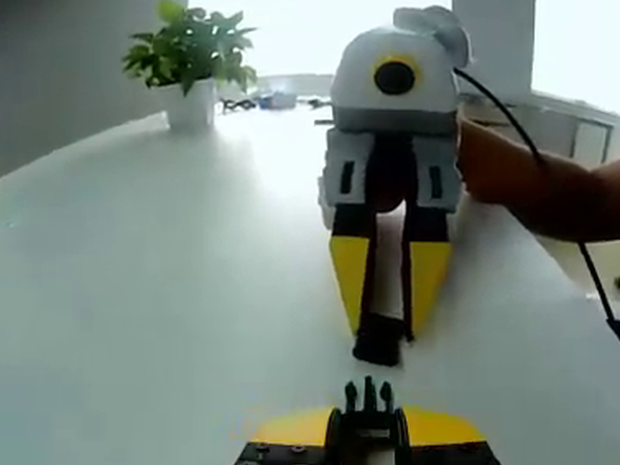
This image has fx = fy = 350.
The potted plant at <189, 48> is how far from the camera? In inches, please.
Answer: 29.1in
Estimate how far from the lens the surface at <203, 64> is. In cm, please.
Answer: 76.1cm
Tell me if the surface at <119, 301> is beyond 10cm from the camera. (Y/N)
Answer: Y
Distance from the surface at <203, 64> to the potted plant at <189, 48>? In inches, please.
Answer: 2.3in
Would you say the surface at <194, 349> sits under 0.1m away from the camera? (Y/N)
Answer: N
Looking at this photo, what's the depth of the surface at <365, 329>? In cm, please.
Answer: 15.9cm
